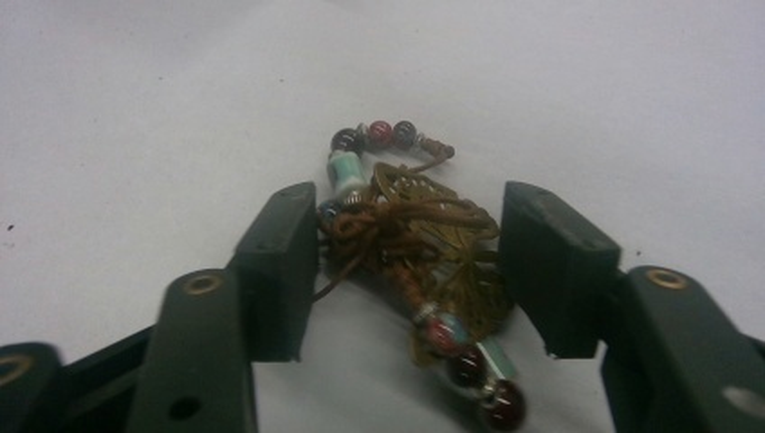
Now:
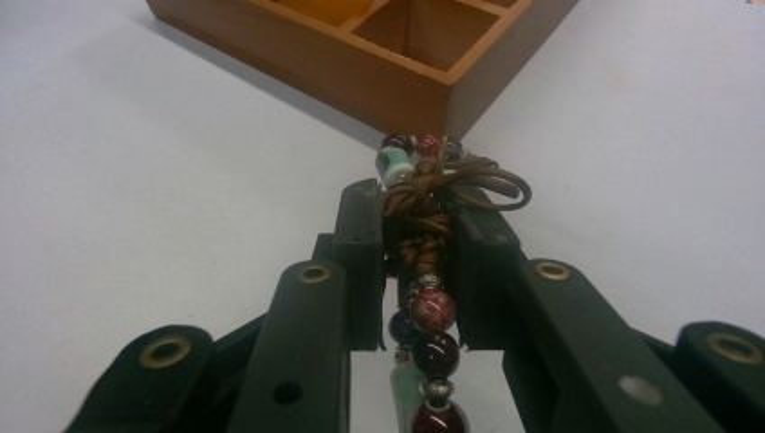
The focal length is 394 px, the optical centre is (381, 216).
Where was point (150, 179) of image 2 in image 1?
out of view
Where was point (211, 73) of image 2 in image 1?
out of view
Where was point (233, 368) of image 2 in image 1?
on the gripper
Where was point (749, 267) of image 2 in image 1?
[670, 63]
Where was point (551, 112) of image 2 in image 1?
out of view
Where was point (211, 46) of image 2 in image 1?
out of view
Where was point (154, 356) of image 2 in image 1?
on the gripper
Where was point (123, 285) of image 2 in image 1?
out of view
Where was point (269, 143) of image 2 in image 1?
out of view
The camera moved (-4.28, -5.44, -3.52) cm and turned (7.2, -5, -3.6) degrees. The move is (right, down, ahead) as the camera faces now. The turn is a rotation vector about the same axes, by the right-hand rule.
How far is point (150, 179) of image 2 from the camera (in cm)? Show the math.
Same point in image 1: out of view, so can't triangulate
Depth ≈ 21.1 cm
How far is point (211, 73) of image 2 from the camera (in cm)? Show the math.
Same point in image 1: out of view, so can't triangulate
Depth ≈ 26.0 cm
